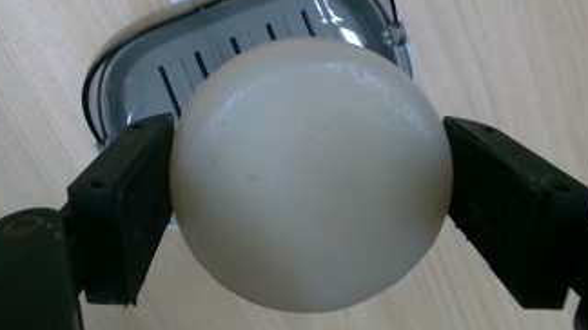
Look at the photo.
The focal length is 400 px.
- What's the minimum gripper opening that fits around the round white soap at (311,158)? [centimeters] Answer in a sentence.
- To fit around the round white soap at (311,158), the fingers should spread 6 cm.
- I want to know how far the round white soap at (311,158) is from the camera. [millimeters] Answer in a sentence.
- The round white soap at (311,158) lies at roughly 75 mm from the camera.
